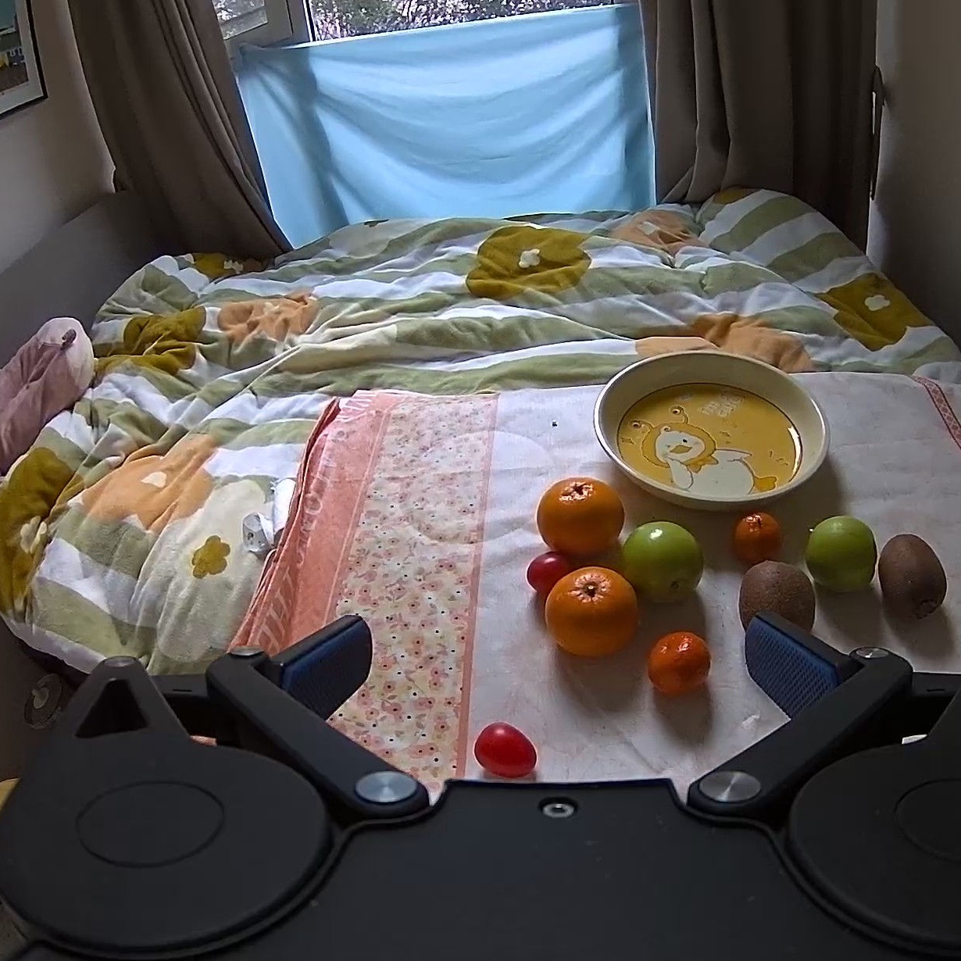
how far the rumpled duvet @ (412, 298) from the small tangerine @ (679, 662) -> About 39.0 in, straight-line.
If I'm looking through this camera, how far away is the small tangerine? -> It's roughly 13.0 in from the lens.
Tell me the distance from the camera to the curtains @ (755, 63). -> Depth: 41.6 in.
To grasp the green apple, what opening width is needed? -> Something like 2.2 in.
